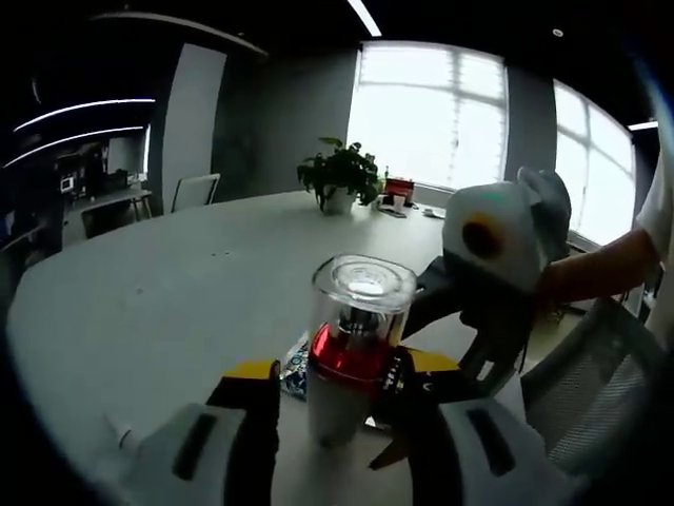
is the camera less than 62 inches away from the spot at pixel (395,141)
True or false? false
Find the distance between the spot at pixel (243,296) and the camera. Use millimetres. Maybe 326 millimetres.
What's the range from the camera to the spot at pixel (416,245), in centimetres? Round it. Approximately 67 centimetres.
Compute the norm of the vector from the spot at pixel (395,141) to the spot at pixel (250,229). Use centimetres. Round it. Best guess: 208 centimetres.
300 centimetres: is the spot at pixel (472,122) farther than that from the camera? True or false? false
